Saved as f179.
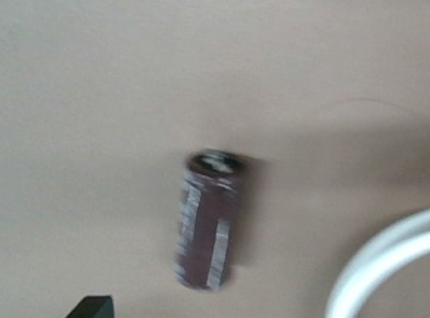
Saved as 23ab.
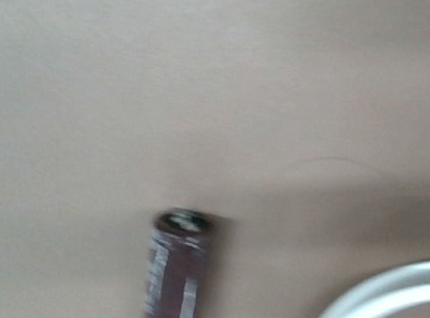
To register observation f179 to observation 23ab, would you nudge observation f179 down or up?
down
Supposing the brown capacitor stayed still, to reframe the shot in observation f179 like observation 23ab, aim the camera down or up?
up
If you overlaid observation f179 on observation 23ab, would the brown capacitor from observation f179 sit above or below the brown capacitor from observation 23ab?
above
